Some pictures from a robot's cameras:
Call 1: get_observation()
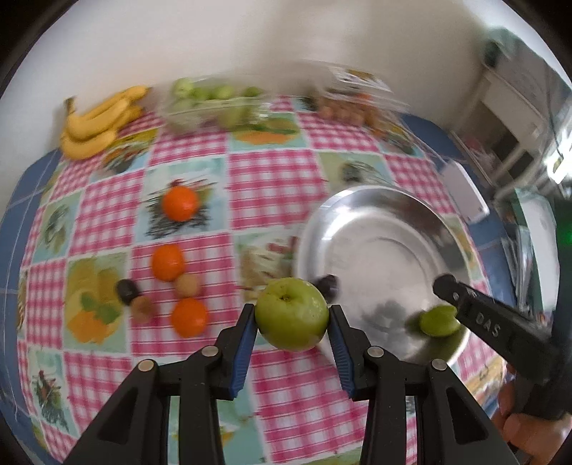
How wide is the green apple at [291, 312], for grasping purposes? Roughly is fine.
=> 0.04 metres
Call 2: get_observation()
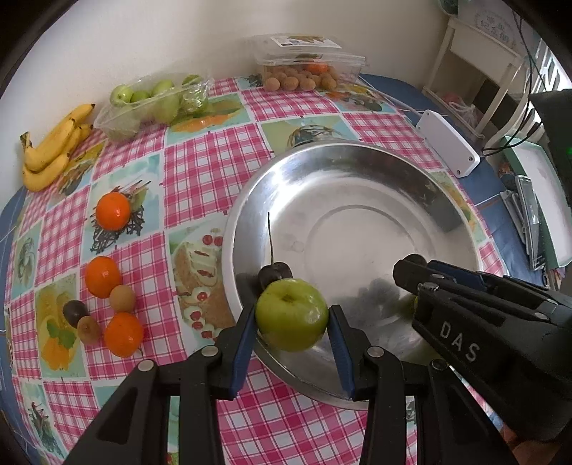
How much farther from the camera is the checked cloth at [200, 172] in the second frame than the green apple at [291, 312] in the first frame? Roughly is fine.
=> 0.11 metres
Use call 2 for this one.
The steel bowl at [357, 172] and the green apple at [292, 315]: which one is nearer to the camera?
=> The green apple
